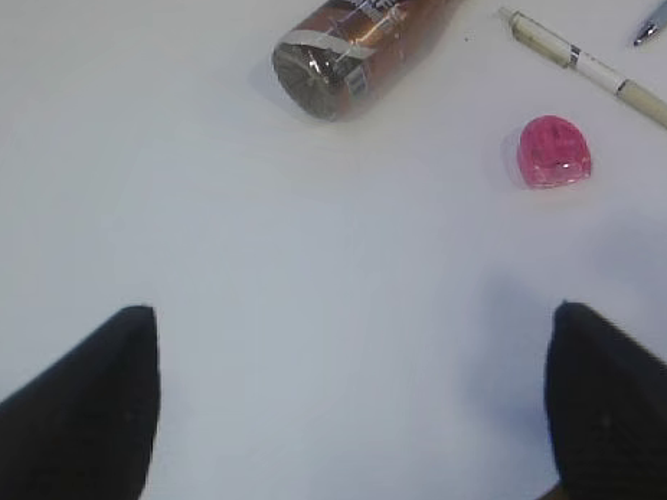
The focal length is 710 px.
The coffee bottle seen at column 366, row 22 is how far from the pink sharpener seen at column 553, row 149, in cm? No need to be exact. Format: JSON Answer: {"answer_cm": 13}
